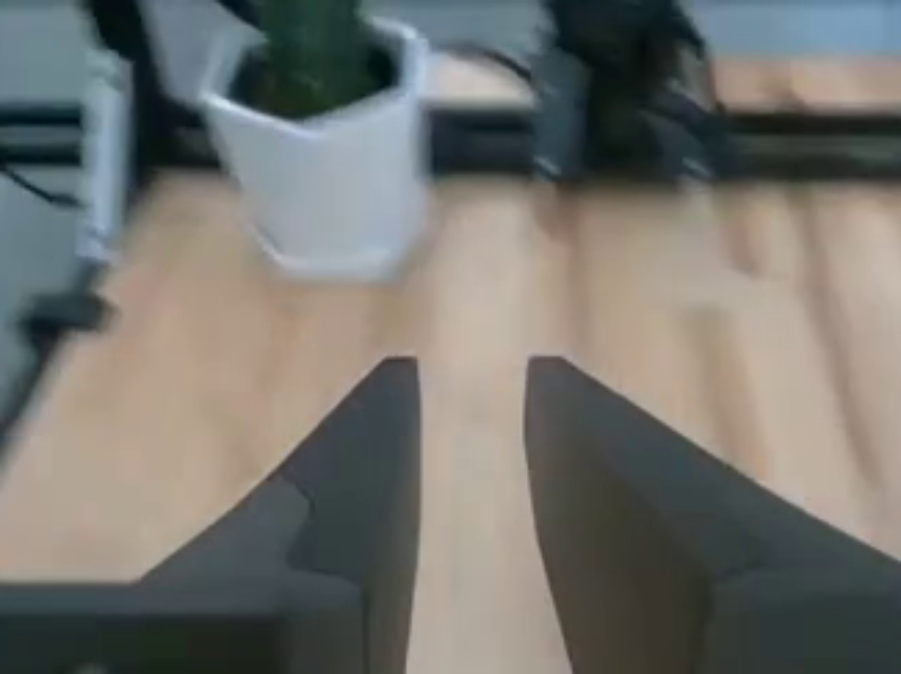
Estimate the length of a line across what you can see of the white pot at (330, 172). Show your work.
Actual size ≈ 13.1 cm
Edges: (219, 150), (427, 150)
Apparent size = 427 - 219 = 208 px
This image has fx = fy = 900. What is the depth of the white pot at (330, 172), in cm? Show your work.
Depth = focal length * actual size / apparent size = 900 * 13.1 / 208 = 56.7 cm
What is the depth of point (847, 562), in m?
0.061
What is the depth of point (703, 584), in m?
0.061
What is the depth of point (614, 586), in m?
0.077
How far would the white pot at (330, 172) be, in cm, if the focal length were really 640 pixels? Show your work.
Depth = focal length * actual size / apparent size = 640 * 13.1 / 208 = 40.3 cm
